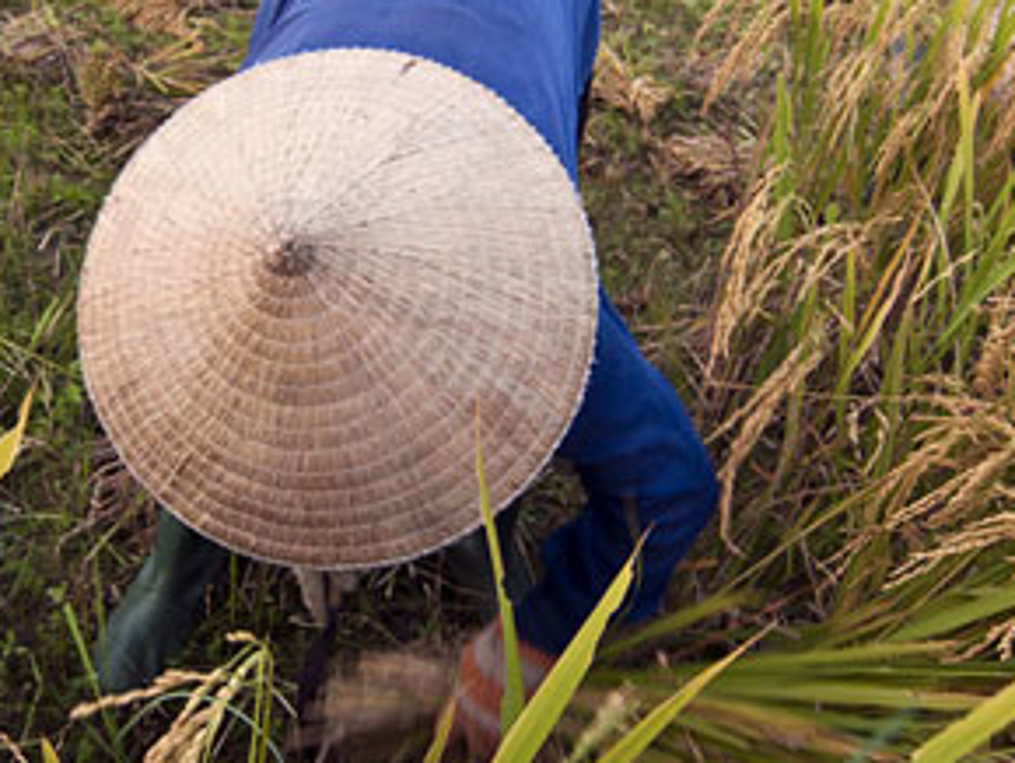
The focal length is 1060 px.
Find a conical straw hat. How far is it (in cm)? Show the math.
Position in the image: (337, 309)
Opposite edges: (148, 488), (530, 127)
Apparent span = √((530 − 148)² + (488 − 127)²) = 526 px
True span ≈ 38.9 cm
Distance = focal length × true span ÷ apparent span = 1060 × 38.9 ÷ 526 = 78.4 cm
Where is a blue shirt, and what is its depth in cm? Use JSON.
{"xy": [540, 61], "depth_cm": 115.1}
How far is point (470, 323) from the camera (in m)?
0.781
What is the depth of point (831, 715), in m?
0.876
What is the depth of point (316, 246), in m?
0.753
